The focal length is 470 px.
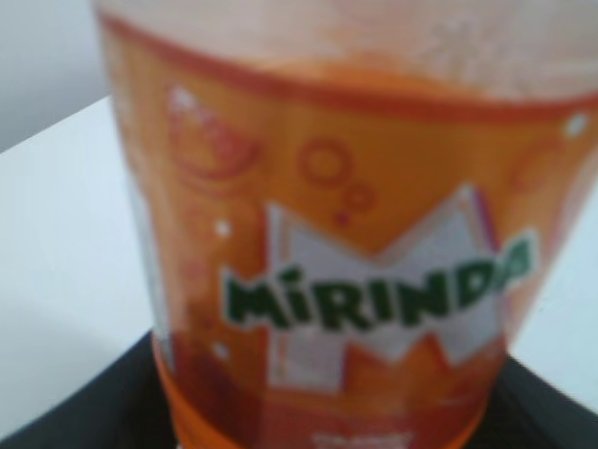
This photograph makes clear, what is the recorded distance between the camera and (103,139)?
0.384 m

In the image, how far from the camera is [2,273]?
0.910 feet

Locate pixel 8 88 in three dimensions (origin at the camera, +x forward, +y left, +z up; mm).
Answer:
(429, 261, 123)

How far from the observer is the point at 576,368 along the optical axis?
275 mm

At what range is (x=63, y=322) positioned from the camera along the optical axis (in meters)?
0.261

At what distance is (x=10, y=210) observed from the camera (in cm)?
31.3

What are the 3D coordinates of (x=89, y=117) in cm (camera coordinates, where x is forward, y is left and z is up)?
(40.3, 17.7, 9.1)

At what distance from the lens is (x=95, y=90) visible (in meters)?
0.501

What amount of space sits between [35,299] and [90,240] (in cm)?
5.1

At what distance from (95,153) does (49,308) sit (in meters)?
0.147

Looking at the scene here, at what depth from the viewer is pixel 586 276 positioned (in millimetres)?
336

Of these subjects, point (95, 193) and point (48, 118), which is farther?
point (48, 118)

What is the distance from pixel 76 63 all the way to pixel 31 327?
31.2cm

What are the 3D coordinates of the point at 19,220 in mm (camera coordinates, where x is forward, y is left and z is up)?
(308, 179, 3)

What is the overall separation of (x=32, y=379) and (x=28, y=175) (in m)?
0.164

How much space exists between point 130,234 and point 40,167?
0.096 metres

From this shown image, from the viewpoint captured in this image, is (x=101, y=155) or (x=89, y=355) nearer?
(x=89, y=355)

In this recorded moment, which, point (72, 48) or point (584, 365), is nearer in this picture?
point (584, 365)

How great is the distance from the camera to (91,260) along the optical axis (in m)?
0.295

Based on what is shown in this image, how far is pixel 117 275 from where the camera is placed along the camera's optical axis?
0.289 meters

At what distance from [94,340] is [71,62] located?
0.325m
